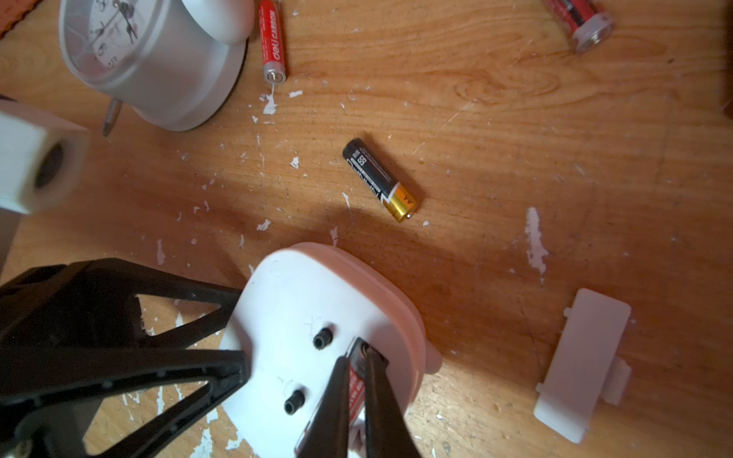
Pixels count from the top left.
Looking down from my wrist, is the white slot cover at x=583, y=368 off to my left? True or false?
false

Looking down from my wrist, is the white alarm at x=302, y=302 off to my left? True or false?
true

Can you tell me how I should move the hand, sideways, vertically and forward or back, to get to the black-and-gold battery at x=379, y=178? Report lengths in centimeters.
right: 0.9, then up: 4.8, then forward: 6.5

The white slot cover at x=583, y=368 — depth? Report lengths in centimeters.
10.8

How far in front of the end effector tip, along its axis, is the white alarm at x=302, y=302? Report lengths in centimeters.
2.3

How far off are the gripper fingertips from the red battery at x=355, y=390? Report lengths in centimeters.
0.8

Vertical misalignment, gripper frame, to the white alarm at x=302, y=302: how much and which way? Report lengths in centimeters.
up: 1.0

